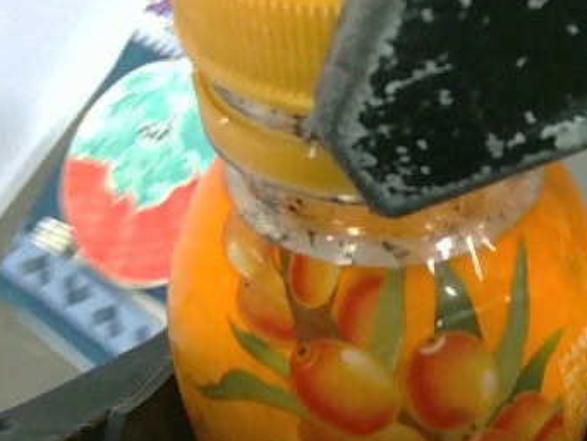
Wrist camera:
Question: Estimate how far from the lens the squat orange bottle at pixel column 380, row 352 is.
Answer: 71 millimeters

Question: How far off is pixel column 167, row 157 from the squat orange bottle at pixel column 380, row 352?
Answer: 613 millimeters

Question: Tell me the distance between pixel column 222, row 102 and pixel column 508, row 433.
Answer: 50 millimeters

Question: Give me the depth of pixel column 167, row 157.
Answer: 666 millimeters

